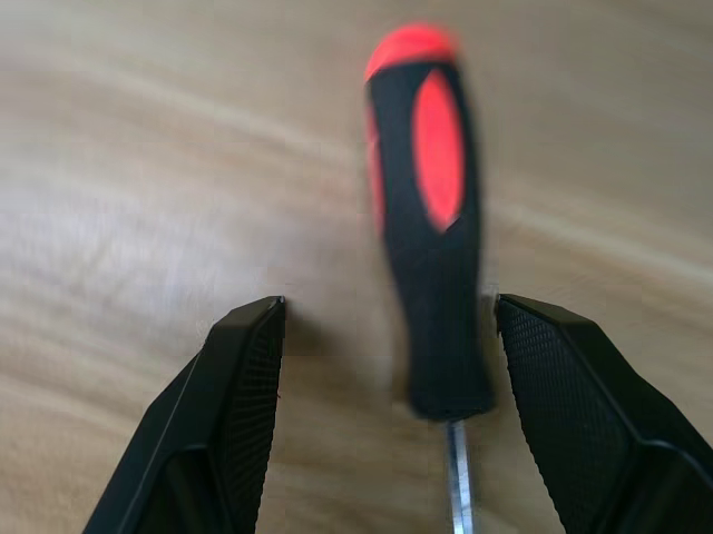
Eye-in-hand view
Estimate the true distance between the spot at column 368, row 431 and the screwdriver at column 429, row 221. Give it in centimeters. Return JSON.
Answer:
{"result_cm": 5.1}
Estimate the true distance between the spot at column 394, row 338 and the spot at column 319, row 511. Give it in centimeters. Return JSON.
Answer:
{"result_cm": 4.3}
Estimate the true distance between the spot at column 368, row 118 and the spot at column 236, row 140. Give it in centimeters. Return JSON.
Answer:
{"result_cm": 3.5}
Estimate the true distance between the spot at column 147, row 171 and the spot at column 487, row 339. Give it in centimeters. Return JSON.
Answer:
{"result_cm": 9.6}
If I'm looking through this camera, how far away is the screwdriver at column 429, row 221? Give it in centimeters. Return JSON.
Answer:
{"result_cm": 9.6}
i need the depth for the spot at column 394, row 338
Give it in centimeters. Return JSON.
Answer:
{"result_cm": 10.8}
